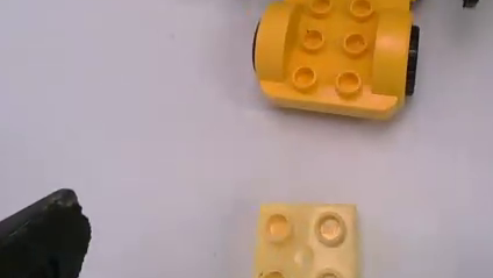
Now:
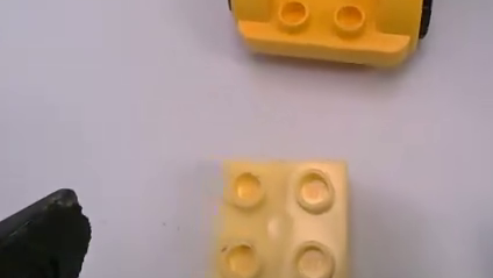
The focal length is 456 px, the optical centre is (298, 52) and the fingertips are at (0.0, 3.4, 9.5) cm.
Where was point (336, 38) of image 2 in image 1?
[338, 99]
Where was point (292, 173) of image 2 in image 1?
[312, 215]
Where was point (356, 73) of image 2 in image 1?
[357, 124]
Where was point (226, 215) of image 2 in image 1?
[261, 248]
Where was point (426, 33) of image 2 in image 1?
[413, 92]
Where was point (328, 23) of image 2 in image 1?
[331, 86]
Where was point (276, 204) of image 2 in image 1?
[301, 239]
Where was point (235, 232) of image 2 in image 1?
[269, 261]
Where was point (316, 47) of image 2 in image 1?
[323, 104]
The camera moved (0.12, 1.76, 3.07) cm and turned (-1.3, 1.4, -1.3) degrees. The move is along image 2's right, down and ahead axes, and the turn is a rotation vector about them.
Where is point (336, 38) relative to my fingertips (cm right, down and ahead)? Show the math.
Same point in image 1: (338, 99)
Lens distortion: small
With the camera's turn undone = (338, 99) rotated by (1.3, -1.4, 1.3) degrees = (326, 89)
Disparity in y = 89 - 38 = 51 px
Pixels from centre = 89 - 52 = 37 px
Depth = (focal length · move down - pixels from centre · move ahead) / disparity = (456 · 1.76 - 37 · 3.07) / 51 = (802.56 - 113.59) / 51 = 688.97 / 51 = 13.5 cm
Right of the camera = (x - centre x) · depth / focal length = (336 - 298) · 13.5 / 456 = 1.1 cm
Down from the camera = (y - centre y) · depth / focal length = (38 - 52) · 13.5 / 456 = -0.4 cm
From the fingertips = (right, down, depth) - fingertips = (1.1, -0.4, 13.5) - (0.0, 3.4, 9.5) = (1.1, -3.8, 4.0) cm
Between the fingers? no
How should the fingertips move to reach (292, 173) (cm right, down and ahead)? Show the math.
Same point in image 1: (312, 215)
Lens distortion: small
With the camera's turn undone = (312, 215) rotated by (1.3, -1.4, 1.3) degrees = (297, 204)
Disparity in y = 204 - 173 = 31 px
Pixels from centre = 204 - 52 = 152 px
Depth = (focal length · move down - pixels from centre · move ahead) / disparity = (456 · 1.76 - 152 · 3.07) / 31 = (802.56 - 466.64) / 31 = 335.92 / 31 = 10.8 cm
Right of the camera = (x - centre x) · depth / focal length = (292 - 298) · 10.8 / 456 = -0.1 cm
Down from the camera = (y - centre y) · depth / focal length = (173 - 52) · 10.8 / 456 = 2.9 cm
From the fingertips = (right, down, depth) - fingertips = (-0.1, 2.9, 10.8) - (0.0, 3.4, 9.5) = (-0.1, -0.5, 1.3) cm
Between the fingers? maybe
